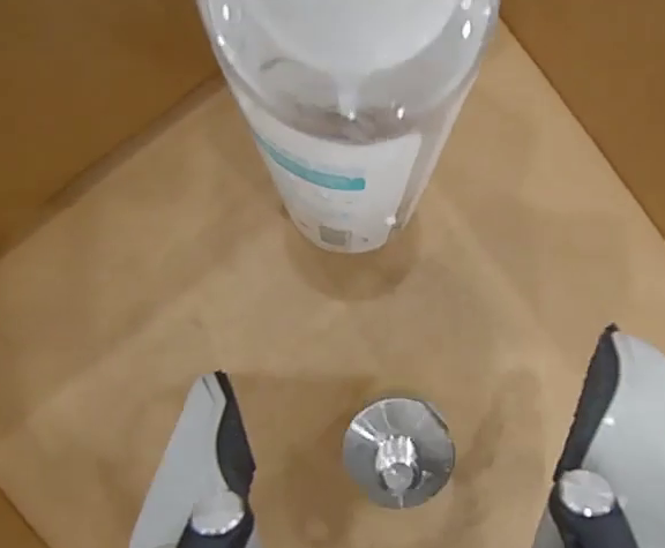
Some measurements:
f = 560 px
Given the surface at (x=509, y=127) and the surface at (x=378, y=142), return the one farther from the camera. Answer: surface at (x=509, y=127)
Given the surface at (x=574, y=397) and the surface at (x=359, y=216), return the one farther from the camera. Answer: surface at (x=574, y=397)
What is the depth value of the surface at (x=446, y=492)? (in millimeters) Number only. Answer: 154
